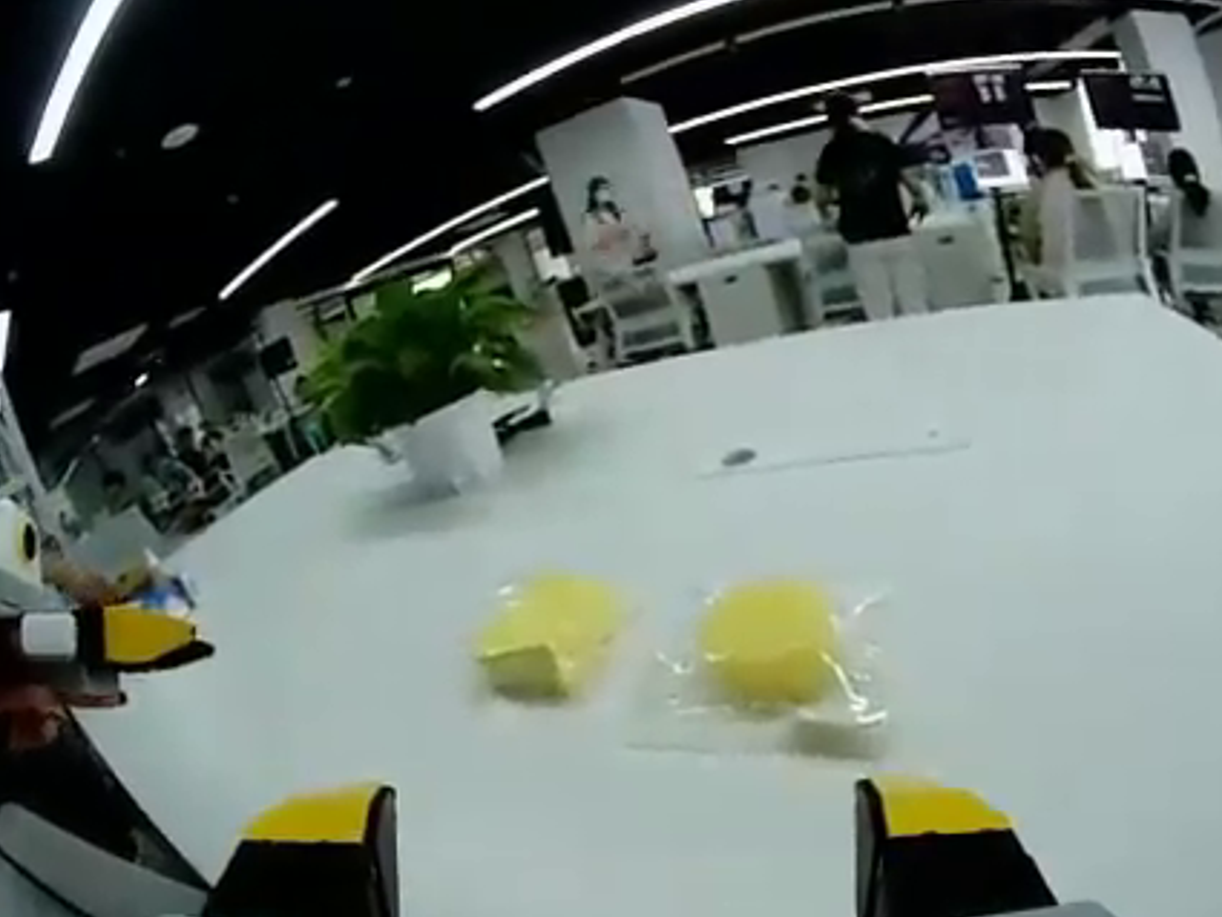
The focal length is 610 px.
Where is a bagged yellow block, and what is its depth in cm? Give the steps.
Pixel: (553, 628)
Opposite edges: (481, 636), (613, 636)
Size in pixels = 613 − 481 = 132 px
Actual size ≈ 9.5 cm
Distance = focal length × actual size / size in pixels = 610 × 9.5 / 132 = 43.9 cm
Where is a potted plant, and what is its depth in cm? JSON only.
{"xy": [406, 378], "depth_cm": 76.9}
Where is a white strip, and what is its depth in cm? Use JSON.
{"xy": [329, 205], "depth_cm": 461.4}
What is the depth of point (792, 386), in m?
0.83
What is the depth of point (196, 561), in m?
1.25
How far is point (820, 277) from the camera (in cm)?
299.8
